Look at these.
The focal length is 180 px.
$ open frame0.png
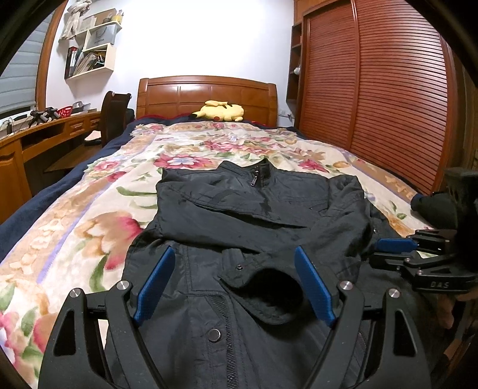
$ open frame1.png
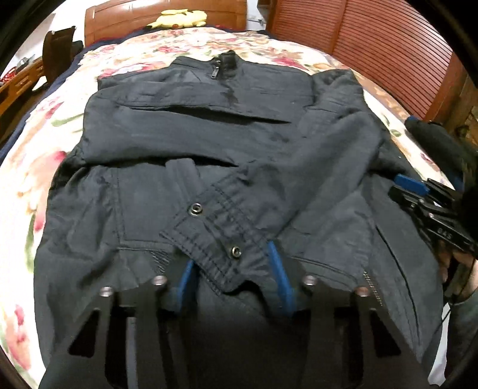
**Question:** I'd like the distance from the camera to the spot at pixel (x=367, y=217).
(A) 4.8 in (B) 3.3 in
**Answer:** A

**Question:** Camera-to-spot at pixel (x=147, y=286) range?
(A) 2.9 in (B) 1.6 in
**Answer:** A

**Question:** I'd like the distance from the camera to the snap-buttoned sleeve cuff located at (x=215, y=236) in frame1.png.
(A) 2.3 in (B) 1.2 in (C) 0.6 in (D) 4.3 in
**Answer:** D

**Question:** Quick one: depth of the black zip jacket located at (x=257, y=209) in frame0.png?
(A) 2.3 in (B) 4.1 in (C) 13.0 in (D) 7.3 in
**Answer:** C

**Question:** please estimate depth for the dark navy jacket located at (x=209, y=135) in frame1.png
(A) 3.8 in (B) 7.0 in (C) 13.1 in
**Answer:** B

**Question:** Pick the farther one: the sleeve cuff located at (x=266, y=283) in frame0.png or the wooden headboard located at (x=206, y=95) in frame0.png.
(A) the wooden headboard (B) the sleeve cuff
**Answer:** A

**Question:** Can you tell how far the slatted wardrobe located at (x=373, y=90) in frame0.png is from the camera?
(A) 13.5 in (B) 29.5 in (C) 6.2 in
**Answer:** B

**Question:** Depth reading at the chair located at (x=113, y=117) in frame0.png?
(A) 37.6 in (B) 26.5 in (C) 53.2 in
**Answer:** A

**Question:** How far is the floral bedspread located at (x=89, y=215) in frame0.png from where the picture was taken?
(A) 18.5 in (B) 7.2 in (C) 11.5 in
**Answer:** C

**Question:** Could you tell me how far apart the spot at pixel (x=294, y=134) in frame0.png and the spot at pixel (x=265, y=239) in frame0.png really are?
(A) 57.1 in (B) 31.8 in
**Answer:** A

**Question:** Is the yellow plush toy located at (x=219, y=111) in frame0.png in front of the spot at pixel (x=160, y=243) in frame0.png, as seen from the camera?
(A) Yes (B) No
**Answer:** B

